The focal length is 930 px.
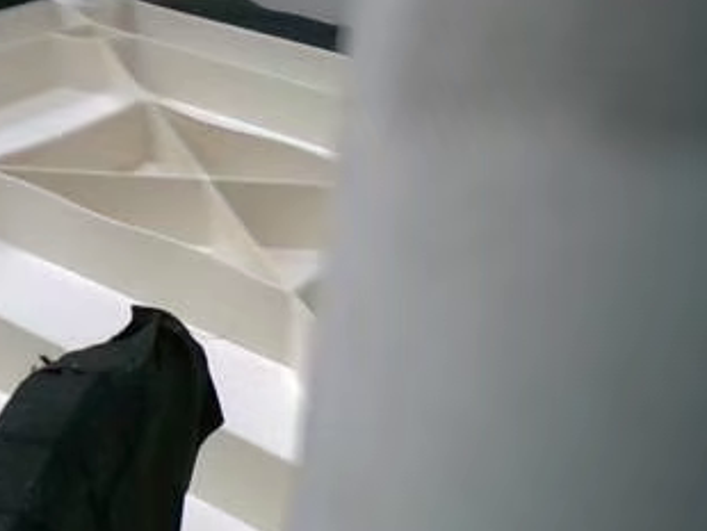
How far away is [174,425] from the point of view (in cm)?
9.2

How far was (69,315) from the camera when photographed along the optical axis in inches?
13.92

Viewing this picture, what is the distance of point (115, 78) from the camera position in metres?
0.554

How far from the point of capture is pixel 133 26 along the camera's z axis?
2.038 ft

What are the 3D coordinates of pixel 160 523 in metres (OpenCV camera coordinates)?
(-0.018, 0.024, 0.088)

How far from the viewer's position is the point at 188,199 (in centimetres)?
40.6

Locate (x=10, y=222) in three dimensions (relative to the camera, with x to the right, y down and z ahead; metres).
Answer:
(-0.144, -0.018, 0.405)

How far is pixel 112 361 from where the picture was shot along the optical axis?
0.281ft

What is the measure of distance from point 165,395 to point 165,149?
15.55 inches

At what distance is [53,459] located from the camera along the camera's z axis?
70mm

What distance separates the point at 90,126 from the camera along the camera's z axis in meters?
0.453

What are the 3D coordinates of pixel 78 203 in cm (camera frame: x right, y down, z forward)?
(-11.7, -2.6, 40.8)

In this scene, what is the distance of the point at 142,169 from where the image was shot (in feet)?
1.526
